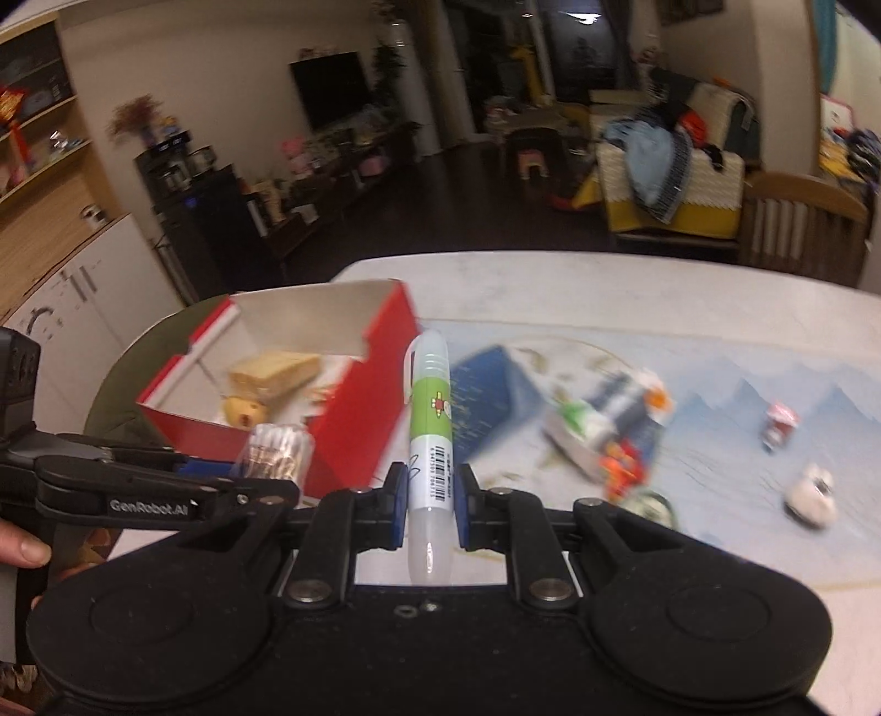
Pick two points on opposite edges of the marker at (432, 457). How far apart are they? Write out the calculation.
Physical size ≈ 1.6 cm
Endpoints: (410, 458), (452, 457)
Size in pixels = √((452 − 410)² + (458 − 457)²) = 42 px
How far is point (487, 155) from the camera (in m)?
3.802
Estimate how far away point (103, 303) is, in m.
1.458
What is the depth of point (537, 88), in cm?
362.2
